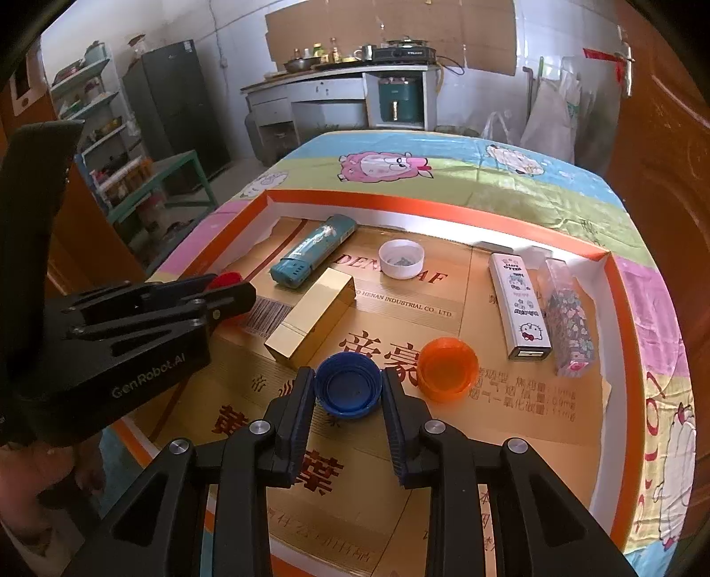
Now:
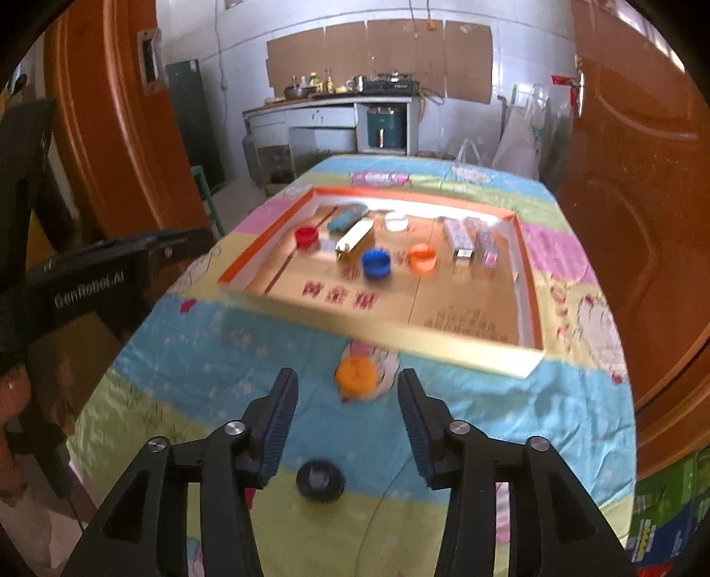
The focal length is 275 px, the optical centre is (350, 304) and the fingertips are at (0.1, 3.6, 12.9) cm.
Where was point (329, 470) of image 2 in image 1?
out of view
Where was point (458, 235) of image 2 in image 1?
[518, 295]
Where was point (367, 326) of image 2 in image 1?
out of view
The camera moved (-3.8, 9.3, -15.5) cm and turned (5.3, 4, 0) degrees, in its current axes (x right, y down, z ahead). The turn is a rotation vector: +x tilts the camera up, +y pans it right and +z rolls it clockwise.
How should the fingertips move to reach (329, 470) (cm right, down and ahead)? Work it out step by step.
In image 1: out of view, so can't triangulate
Estimated depth ~ 14.7 cm
Right of the camera ~ -1.3 cm
Down from the camera ~ 10.3 cm
From the fingertips = (right, down, depth) - fingertips = (-1.3, 10.3, 14.7) - (0.1, 3.6, 12.9) = (-1.4, 6.7, 1.8) cm
Between the fingers? no
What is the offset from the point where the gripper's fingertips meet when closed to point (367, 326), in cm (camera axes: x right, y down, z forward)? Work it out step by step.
In image 1: out of view, so can't triangulate
Estimated depth ~ 21.0 cm
Right of the camera = (x - centre x) * depth / focal length = (367 - 350) * 21.0 / 275 = 1.3 cm
Down from the camera = (y - centre y) * depth / focal length = (326 - 304) * 21.0 / 275 = 1.7 cm
From the fingertips = (right, down, depth) - fingertips = (1.3, 1.7, 21.0) - (0.1, 3.6, 12.9) = (1.2, -1.9, 8.1) cm
Between the fingers? no
